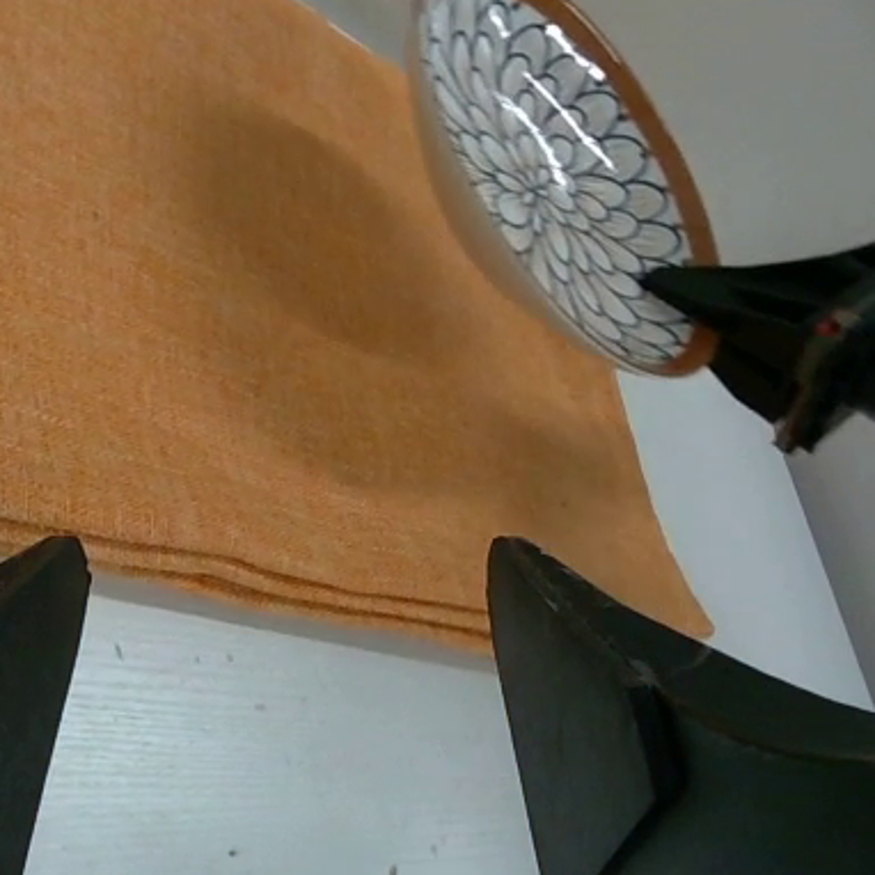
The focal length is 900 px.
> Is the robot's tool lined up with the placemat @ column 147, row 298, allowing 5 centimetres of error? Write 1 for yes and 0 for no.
0
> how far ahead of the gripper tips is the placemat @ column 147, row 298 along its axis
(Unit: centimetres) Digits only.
18.2
